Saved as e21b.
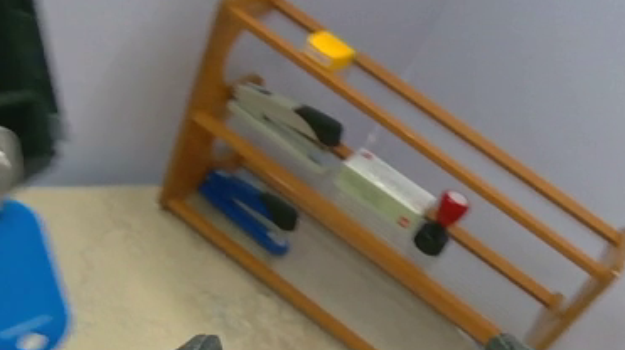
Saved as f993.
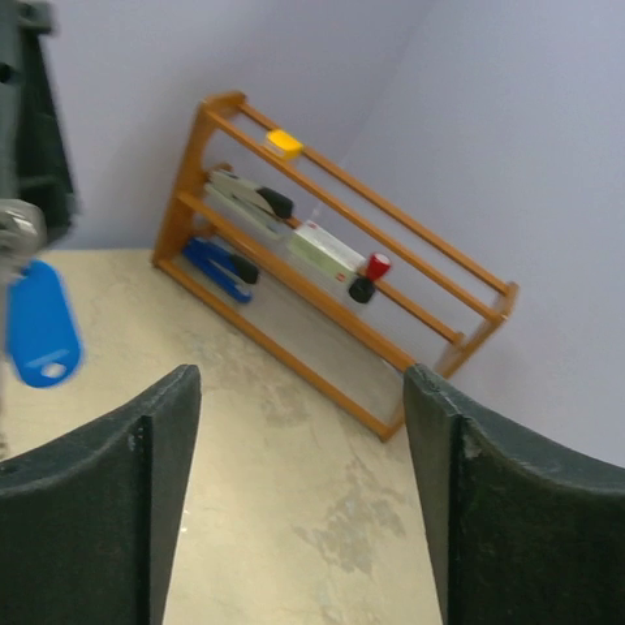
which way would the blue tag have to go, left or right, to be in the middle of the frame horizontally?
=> right
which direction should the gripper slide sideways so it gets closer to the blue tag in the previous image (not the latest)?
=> left
